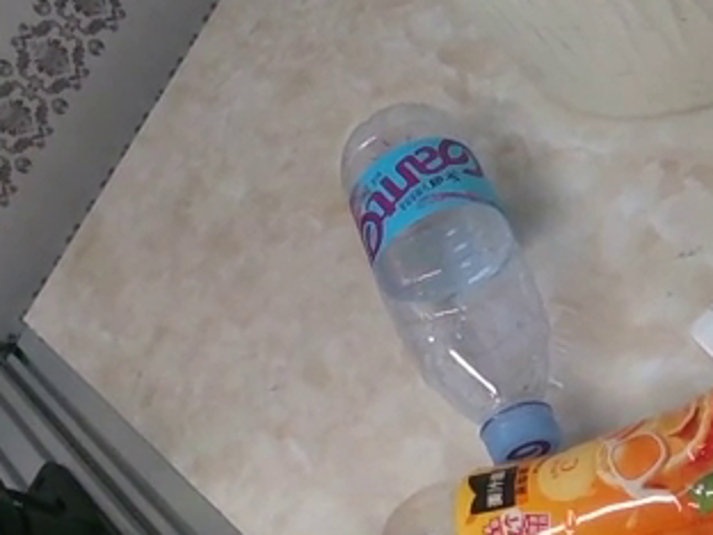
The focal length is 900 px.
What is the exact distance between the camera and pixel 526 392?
1.247 feet

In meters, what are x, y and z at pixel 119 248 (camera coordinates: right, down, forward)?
(-0.185, -0.015, 0.702)

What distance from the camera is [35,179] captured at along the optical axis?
0.79 meters

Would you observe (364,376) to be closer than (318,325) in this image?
Yes

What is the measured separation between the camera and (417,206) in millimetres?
424

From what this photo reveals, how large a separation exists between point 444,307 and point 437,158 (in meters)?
0.08

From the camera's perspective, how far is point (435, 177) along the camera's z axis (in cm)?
43.2

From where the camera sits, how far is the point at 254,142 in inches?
25.67

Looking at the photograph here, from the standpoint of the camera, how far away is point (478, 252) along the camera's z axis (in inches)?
16.05

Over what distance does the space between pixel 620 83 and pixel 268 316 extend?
250mm

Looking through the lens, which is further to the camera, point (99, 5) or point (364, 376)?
point (99, 5)

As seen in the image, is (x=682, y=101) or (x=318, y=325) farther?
(x=318, y=325)

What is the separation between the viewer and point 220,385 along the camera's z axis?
22.07 inches

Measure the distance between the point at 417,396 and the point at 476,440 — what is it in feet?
0.15

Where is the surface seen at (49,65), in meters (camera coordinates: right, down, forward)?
(-0.259, -0.170, 0.764)

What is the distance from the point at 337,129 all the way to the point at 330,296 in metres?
0.13

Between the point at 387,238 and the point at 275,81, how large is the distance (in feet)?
0.92

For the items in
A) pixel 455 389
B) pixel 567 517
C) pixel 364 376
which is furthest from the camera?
pixel 364 376

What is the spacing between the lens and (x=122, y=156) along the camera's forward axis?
799 mm

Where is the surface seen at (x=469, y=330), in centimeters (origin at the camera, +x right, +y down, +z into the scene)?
(4.9, 2.8, 39.3)

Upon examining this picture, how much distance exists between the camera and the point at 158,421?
1.906 ft

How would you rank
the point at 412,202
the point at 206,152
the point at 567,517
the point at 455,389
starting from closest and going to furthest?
the point at 567,517 → the point at 455,389 → the point at 412,202 → the point at 206,152

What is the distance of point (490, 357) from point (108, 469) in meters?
0.33
